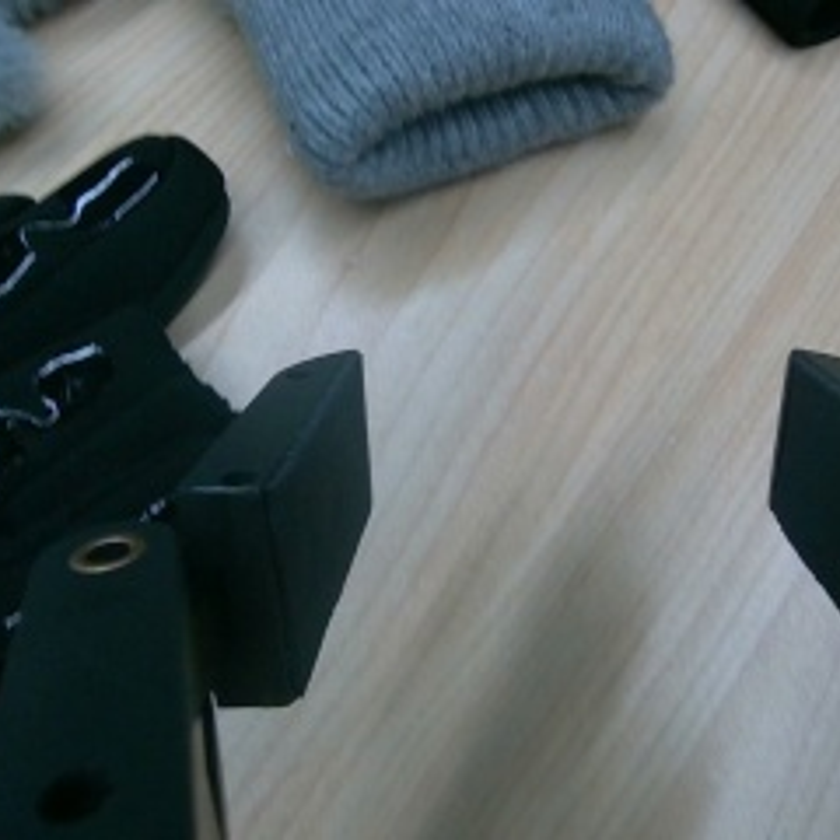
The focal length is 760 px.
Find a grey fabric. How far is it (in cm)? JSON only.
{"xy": [425, 89], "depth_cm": 13.9}
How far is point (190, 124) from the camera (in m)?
0.170
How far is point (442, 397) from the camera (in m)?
0.147
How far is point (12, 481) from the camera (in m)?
0.119
